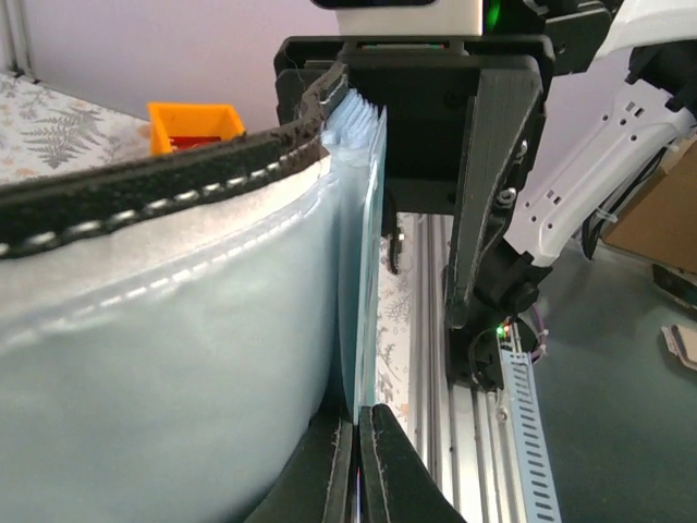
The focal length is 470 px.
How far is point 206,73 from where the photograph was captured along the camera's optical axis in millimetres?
755

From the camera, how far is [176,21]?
0.707m

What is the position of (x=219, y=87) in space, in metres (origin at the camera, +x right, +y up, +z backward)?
(-0.212, 0.285, -0.769)

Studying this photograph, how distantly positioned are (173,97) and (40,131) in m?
0.215

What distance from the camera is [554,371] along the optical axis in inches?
24.18

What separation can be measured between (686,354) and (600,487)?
31.1 centimetres

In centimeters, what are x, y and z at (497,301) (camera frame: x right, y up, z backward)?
(16.9, -4.5, -53.7)

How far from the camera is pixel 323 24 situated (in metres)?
0.690

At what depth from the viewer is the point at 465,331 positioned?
59.2cm

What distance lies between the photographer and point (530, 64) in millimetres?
154

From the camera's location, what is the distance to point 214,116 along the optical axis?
0.685 m

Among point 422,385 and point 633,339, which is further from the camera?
point 633,339

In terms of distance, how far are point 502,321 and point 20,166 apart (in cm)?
64.0

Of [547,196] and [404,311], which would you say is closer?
[547,196]

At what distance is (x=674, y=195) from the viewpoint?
0.798 meters

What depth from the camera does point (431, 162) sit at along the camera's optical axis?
0.612 feet

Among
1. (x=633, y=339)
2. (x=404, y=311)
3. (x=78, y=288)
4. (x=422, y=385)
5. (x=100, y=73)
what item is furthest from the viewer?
(x=100, y=73)

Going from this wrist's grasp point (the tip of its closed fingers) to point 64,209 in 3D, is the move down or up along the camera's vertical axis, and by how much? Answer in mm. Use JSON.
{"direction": "up", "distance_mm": 39}

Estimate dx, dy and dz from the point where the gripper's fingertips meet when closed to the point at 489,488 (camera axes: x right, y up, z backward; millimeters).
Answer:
(140, -194, -377)

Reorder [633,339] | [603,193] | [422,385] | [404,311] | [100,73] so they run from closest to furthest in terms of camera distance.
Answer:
[603,193], [422,385], [404,311], [633,339], [100,73]

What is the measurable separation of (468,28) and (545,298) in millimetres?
613

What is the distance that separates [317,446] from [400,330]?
52.6 centimetres

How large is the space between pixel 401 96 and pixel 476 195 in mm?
52

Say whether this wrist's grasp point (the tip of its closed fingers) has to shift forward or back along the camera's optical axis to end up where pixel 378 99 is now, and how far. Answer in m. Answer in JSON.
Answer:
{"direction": "forward", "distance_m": 0.073}

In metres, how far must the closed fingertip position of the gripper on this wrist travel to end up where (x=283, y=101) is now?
0.112

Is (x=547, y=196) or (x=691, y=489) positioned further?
(x=691, y=489)

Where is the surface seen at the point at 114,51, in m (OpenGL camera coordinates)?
(-0.375, 0.336, -0.748)
